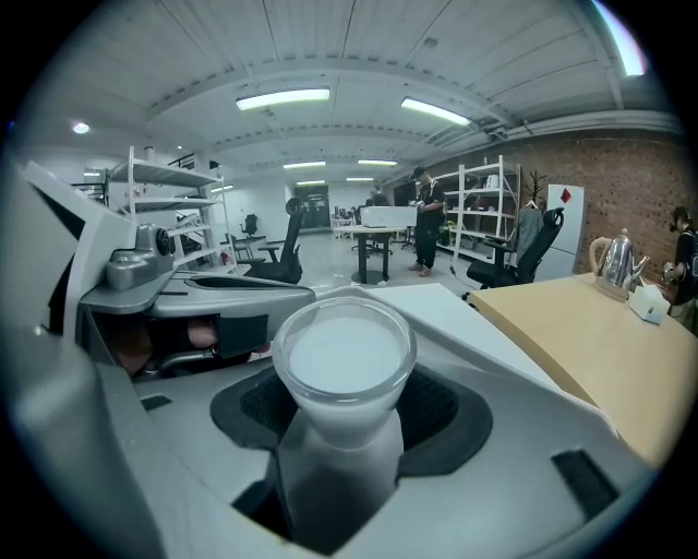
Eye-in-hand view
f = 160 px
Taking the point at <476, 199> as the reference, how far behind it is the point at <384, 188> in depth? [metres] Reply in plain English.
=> by 2.37 m
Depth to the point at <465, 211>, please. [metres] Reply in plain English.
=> Roughly 2.76 m.
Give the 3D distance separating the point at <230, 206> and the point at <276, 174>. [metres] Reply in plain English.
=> Just about 2.16 m.
